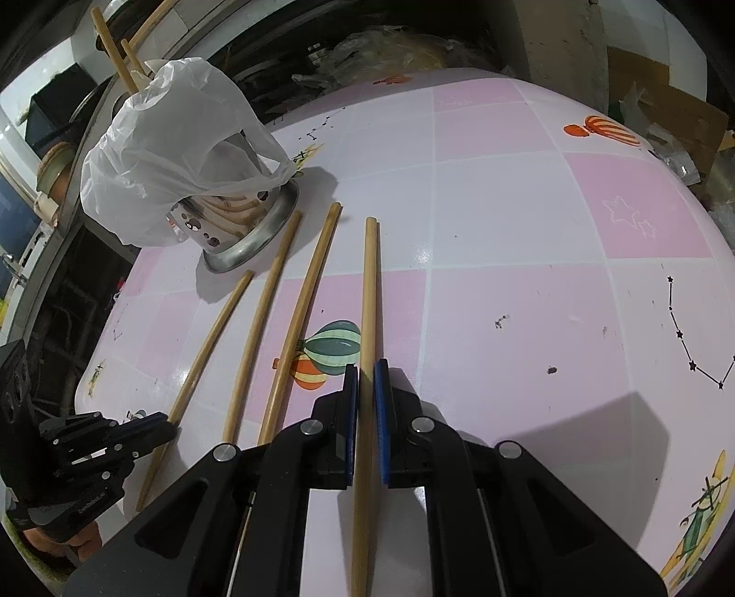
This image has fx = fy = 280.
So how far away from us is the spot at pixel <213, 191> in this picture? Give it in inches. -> 6
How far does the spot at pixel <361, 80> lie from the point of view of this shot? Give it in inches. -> 14
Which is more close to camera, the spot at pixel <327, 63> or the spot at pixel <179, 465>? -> spot at pixel <179, 465>
